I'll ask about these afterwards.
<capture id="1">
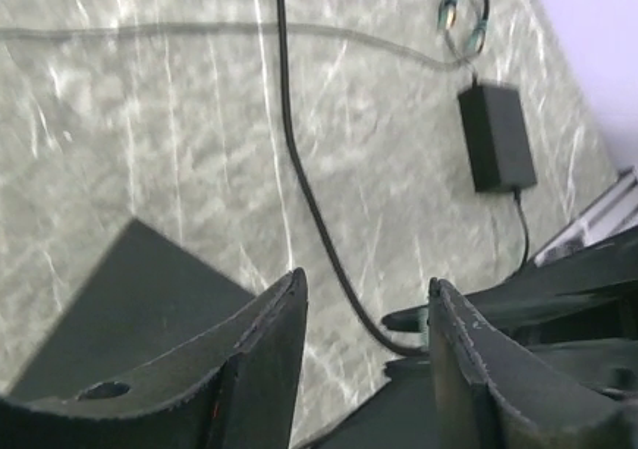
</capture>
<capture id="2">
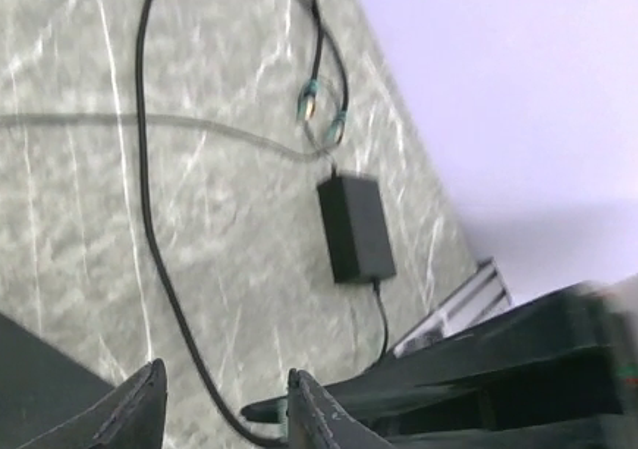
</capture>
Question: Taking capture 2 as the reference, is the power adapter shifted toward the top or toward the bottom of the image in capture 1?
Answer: Toward the top

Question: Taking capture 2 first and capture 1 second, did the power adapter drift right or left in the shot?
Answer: Right

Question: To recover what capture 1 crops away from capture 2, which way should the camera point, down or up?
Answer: Up

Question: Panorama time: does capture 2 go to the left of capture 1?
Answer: No

